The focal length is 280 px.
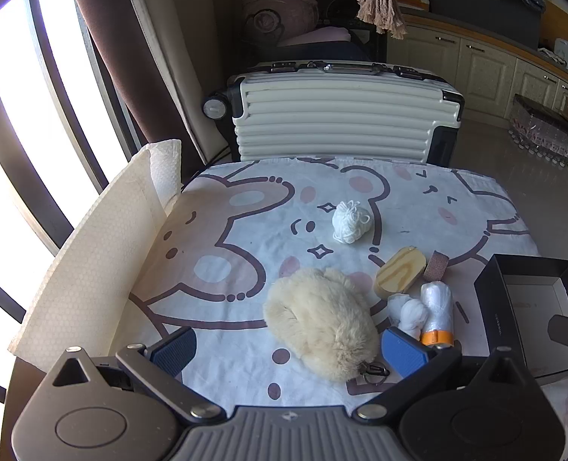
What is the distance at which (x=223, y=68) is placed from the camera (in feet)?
2.387

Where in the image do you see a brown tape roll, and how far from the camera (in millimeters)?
(436, 265), 334 millimeters

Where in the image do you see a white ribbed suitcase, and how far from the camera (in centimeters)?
[342, 116], 52.1 centimeters

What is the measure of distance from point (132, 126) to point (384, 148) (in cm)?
55.0

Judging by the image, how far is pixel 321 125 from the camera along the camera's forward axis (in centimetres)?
54.1

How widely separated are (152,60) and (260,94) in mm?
220

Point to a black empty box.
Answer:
(531, 267)

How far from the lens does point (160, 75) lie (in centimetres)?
43.2

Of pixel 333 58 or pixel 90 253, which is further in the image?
pixel 333 58

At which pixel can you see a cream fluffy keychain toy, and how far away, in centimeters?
[320,321], 26.5 centimeters

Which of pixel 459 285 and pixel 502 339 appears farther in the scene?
pixel 459 285

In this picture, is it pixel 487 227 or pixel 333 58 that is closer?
pixel 487 227

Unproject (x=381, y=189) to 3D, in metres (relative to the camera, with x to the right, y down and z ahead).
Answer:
(0.184, -0.081, 0.510)

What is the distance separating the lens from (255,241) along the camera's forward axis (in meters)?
0.443

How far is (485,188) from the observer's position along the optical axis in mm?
499

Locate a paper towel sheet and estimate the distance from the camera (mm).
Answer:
[97,252], 331 mm

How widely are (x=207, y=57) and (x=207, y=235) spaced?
1.555 ft

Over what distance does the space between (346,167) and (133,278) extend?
45.4 cm

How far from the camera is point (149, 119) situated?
1.621 ft

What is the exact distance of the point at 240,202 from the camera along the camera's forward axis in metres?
0.523

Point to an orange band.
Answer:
(437, 338)

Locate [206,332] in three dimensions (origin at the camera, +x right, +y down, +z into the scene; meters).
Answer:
(-0.103, 0.132, 0.342)

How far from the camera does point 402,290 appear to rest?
0.333 m
